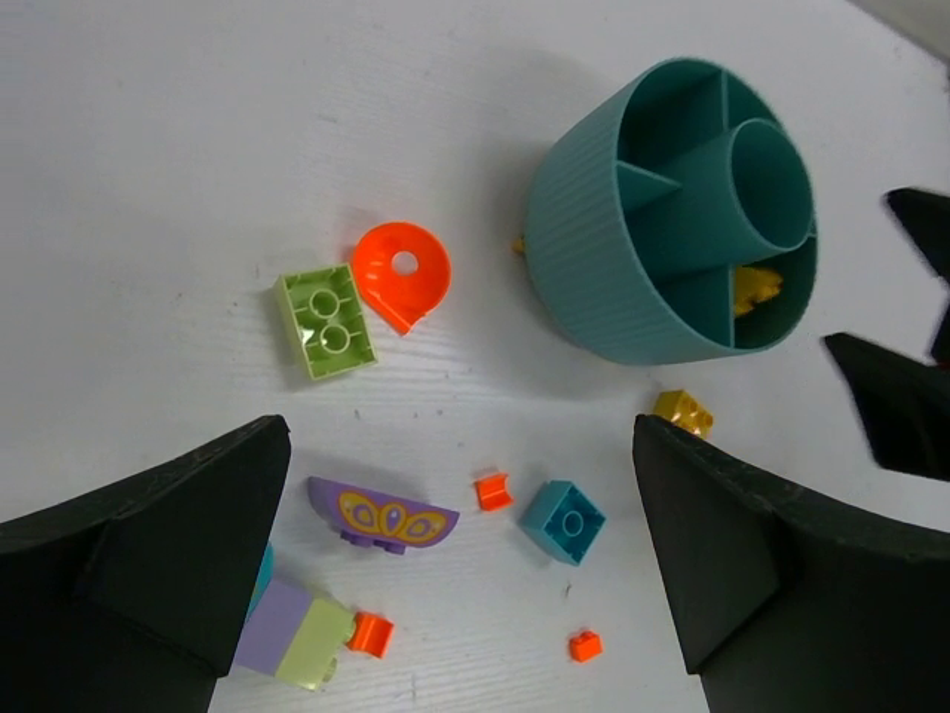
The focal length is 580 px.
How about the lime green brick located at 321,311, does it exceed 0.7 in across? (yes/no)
Yes
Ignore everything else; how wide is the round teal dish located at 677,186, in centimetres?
Something like 14 cm.
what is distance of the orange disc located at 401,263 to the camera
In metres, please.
0.29 m, roughly.
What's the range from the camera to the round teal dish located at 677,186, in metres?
Roughly 0.27 m from the viewpoint.
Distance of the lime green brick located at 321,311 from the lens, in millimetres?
About 266 mm.
